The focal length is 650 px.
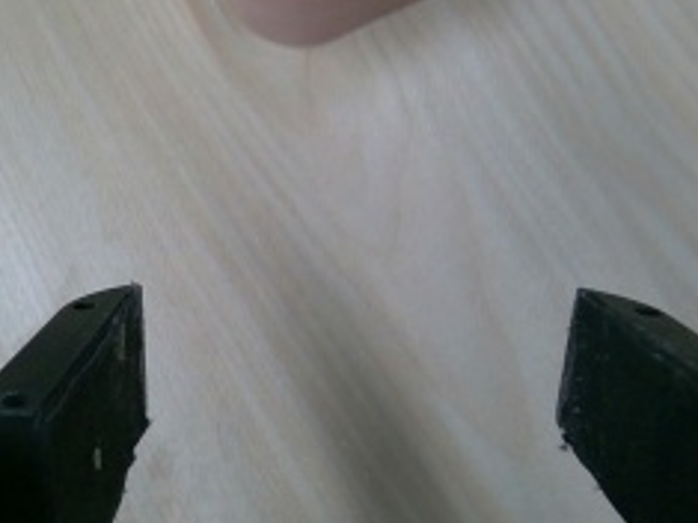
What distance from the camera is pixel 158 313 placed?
0.16 meters

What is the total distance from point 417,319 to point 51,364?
10.2cm

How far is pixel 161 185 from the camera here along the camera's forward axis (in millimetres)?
163

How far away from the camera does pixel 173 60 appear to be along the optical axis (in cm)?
16.9

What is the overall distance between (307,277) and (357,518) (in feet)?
0.19

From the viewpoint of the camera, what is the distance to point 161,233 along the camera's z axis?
161 millimetres

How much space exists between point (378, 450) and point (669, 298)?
0.259 ft

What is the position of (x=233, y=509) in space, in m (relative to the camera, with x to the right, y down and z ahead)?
(-0.028, 0.059, 0.150)

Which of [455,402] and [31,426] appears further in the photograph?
[455,402]

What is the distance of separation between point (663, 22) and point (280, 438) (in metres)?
0.14

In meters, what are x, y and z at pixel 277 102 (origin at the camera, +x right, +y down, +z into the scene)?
(-0.019, -0.041, 0.168)

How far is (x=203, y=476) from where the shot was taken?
15.1 centimetres

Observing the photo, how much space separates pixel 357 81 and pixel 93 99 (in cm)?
7.0

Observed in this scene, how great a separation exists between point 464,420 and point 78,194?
0.11m

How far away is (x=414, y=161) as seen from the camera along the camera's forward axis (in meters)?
0.17

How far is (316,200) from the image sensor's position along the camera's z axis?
164mm

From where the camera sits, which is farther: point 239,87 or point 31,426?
point 239,87

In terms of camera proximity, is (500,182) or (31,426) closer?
(31,426)

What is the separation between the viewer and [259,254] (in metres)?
0.16

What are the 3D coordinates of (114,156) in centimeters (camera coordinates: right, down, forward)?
(-6.1, -2.7, 16.4)

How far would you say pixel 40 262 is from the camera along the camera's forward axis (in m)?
0.16
